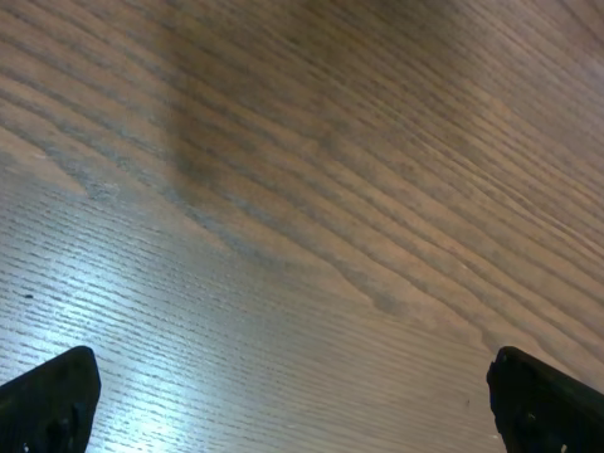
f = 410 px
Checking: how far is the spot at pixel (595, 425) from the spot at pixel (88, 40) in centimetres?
Approximately 21.0 centimeters
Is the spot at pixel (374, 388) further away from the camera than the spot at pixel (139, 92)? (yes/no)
Yes
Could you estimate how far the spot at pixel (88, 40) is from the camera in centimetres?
Approximately 17.4 centimeters
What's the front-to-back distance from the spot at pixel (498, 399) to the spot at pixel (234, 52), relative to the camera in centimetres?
Approximately 10.1 centimeters
